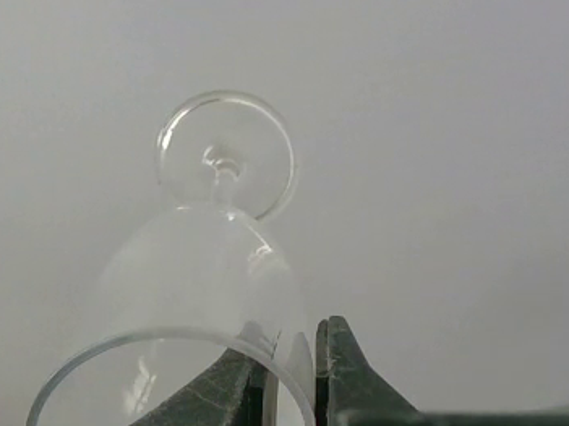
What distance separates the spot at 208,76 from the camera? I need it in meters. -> about 0.548 meters
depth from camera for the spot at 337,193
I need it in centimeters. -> about 58.5 centimeters
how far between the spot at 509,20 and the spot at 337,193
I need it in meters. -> about 0.206 meters
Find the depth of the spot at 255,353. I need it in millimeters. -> about 112 millimeters
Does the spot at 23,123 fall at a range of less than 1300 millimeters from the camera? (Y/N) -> Y
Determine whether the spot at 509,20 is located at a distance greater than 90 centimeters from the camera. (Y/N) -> N
